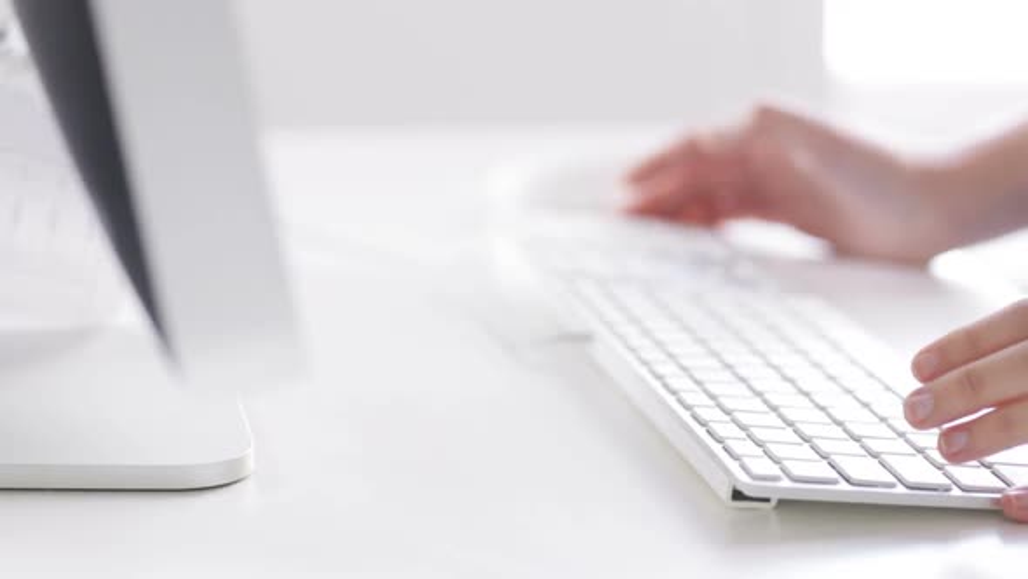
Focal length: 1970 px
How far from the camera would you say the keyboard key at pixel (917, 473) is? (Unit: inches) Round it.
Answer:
17 inches
